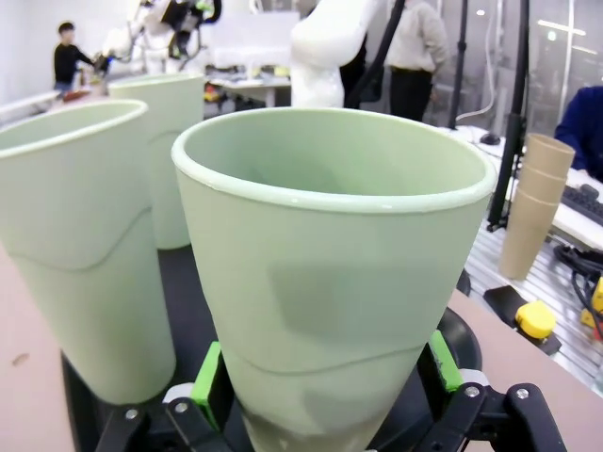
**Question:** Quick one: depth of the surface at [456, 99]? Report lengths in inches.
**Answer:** 42.9 inches from the camera.

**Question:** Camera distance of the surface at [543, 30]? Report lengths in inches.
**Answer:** The camera is 71.6 inches from the surface at [543, 30].

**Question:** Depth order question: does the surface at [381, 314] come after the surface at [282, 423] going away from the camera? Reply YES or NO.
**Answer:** NO

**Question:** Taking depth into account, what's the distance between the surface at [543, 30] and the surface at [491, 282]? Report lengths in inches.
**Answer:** Best guess: 101.7 inches.

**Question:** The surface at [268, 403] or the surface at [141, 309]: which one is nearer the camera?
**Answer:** The surface at [268, 403], it seems.

